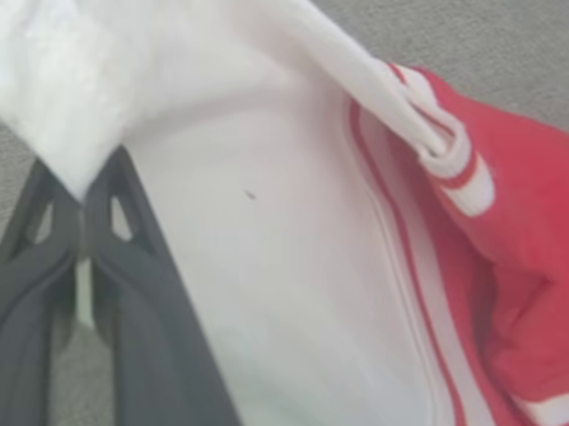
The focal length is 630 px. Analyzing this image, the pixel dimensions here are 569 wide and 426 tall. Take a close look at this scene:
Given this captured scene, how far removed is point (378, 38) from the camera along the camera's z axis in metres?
0.28

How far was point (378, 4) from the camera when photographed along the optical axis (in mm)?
296

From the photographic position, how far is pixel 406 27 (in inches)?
11.54

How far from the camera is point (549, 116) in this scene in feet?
0.94
